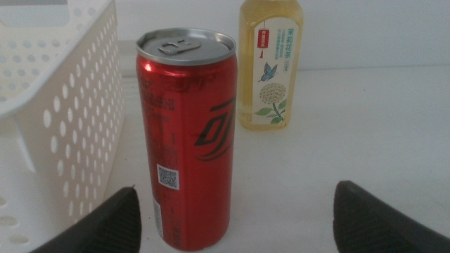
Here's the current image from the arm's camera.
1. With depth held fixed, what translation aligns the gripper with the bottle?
right by 3.8 centimetres, up by 5.6 centimetres
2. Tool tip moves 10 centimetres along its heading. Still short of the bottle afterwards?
yes
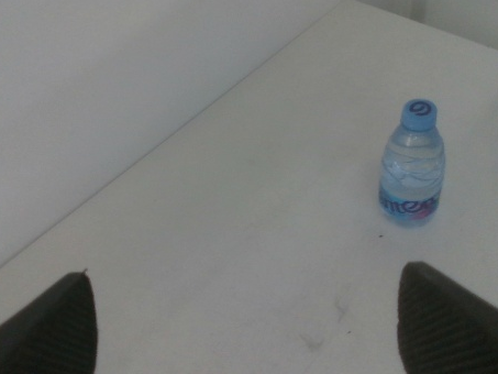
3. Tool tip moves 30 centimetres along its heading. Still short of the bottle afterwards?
yes
